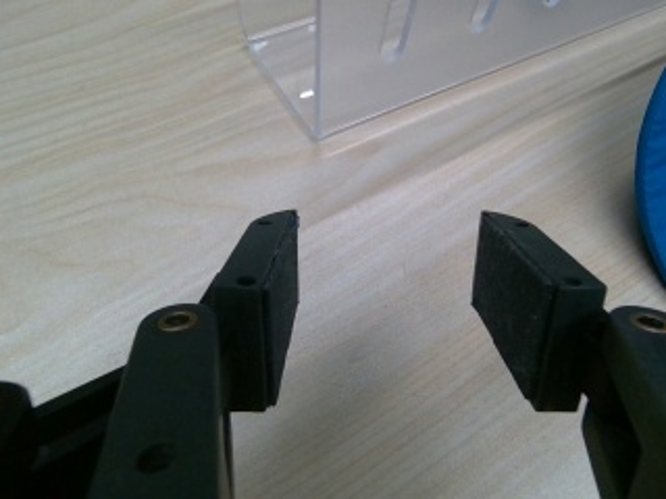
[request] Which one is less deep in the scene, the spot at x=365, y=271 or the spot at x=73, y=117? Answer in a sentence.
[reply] Of the spot at x=365, y=271 and the spot at x=73, y=117, the one in front from the camera's view is the spot at x=365, y=271.
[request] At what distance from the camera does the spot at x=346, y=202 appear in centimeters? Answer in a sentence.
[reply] The camera sees the spot at x=346, y=202 at a depth of 16 cm.
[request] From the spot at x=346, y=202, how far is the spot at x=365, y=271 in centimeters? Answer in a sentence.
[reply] The spot at x=346, y=202 and the spot at x=365, y=271 sit about 3 cm from each other.
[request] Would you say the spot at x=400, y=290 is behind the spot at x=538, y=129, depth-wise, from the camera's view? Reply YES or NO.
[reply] NO.
